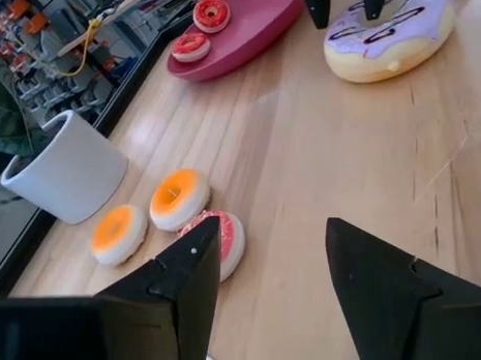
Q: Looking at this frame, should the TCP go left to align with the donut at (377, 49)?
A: no
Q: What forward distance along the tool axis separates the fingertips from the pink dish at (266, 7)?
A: approximately 0.353m
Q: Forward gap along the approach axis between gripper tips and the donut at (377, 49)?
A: approximately 0.117m
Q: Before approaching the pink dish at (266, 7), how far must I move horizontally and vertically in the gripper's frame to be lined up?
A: 0.014m right and 0.111m up
